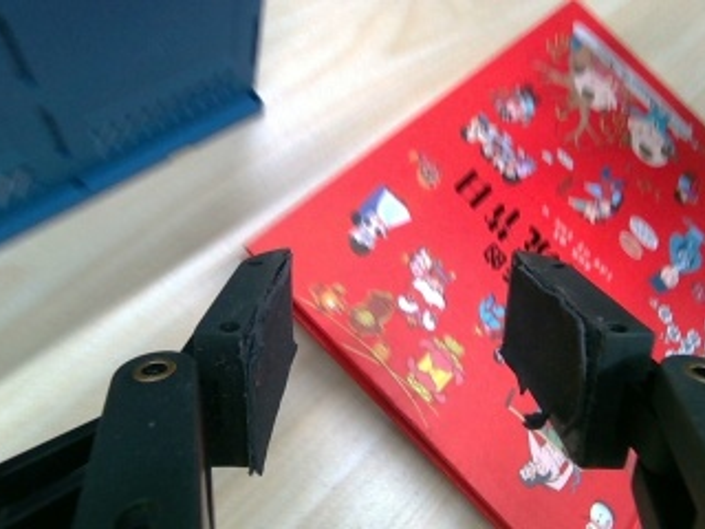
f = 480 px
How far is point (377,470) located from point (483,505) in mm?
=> 40 millimeters
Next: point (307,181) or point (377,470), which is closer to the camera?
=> point (377,470)
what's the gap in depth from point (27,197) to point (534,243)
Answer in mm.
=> 28 millimeters
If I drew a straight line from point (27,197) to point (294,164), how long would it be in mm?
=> 104 millimeters
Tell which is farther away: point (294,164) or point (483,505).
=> point (294,164)
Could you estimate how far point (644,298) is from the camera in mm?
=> 205 millimeters
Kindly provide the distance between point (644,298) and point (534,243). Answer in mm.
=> 57 millimeters
